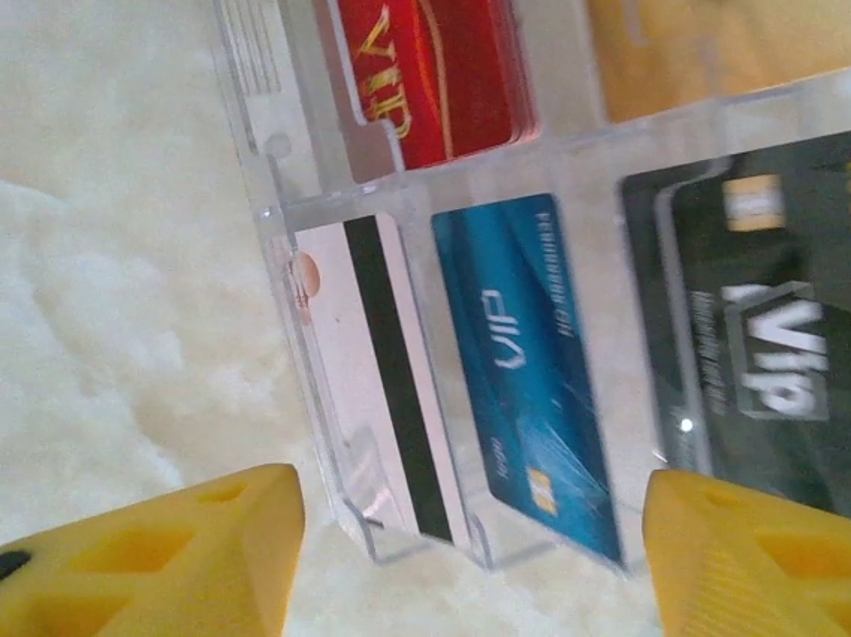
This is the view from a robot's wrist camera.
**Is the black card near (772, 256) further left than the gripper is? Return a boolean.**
false

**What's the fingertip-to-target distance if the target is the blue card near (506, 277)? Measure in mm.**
~59 mm

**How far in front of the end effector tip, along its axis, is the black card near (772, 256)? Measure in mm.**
~37 mm

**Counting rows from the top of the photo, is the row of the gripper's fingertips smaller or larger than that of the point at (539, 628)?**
smaller

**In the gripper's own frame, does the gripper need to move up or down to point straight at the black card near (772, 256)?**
up

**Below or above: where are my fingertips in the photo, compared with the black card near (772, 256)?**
below

